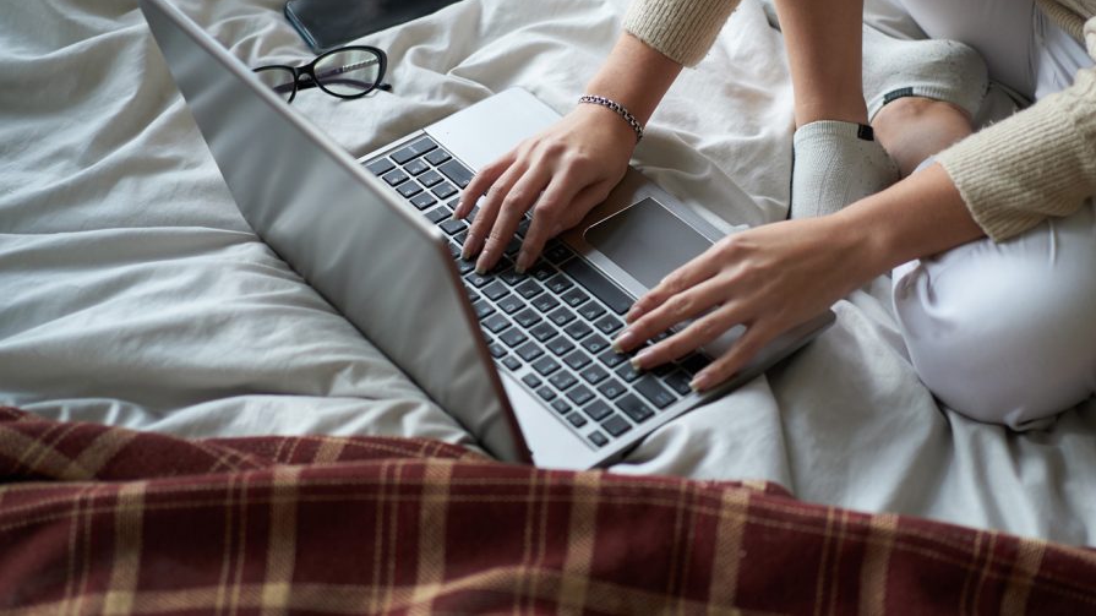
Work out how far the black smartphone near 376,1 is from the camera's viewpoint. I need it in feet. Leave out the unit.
4.6
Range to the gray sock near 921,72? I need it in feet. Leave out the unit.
4.4
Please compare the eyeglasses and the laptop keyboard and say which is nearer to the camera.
laptop keyboard
